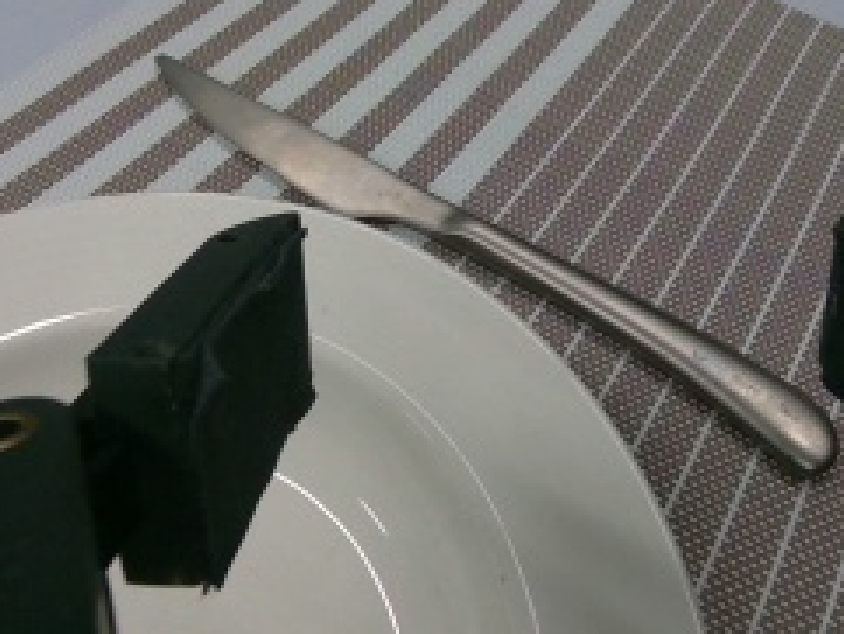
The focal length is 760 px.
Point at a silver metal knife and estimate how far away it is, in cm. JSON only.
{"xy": [316, 166], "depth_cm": 22.5}
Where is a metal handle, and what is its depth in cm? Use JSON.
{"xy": [765, 404], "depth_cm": 18.3}
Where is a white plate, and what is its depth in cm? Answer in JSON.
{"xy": [457, 516], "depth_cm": 14.5}
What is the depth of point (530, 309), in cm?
20.2
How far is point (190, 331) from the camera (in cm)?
6.9
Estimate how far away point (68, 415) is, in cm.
6.5
